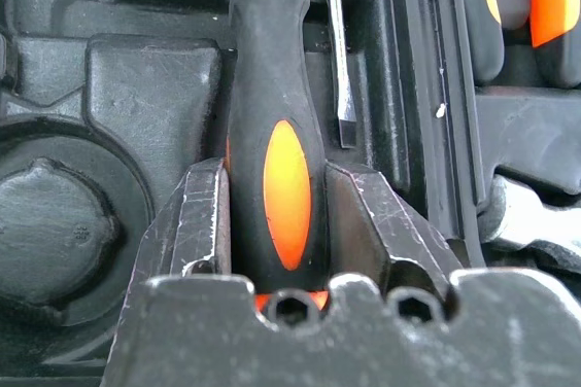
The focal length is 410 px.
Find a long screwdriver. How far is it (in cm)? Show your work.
Pixel: (275, 156)
Edge pixels: (230, 104), (311, 101)
Apparent size = sqrt((311 - 230)**2 + (104 - 101)**2) = 81 px
True size ~ 2.0 cm
Depth = focal length * true size / apparent size = 410 * 2.0 / 81 = 10.1 cm
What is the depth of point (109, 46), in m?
0.10
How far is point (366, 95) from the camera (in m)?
0.13
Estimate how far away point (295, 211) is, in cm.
8.5
